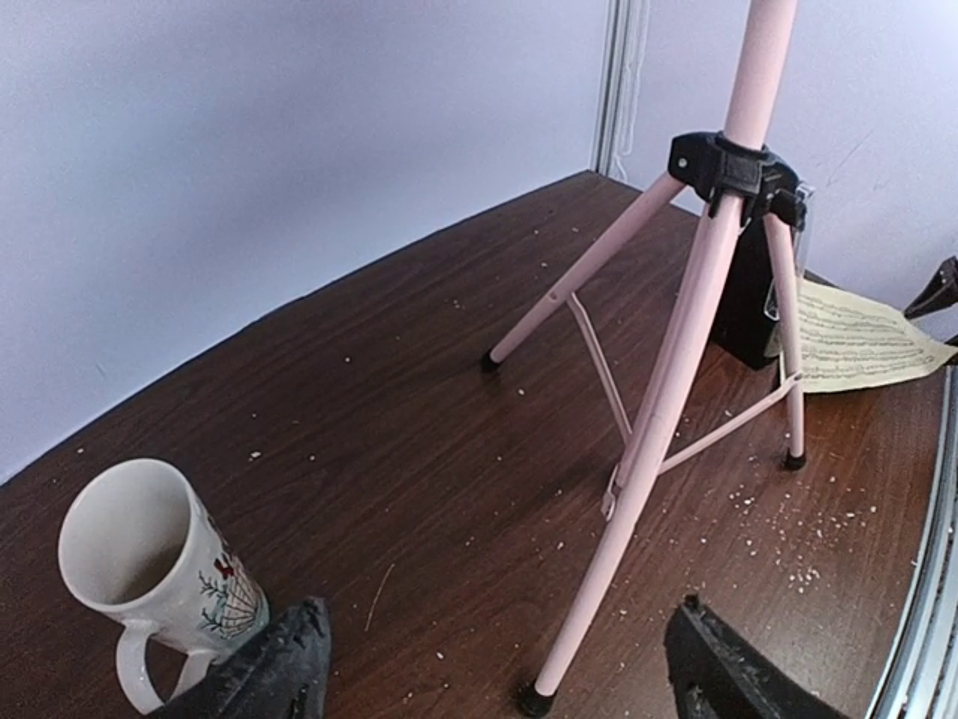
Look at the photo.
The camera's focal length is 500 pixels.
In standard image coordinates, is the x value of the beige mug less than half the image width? Yes.
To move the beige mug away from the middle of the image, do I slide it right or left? Left.
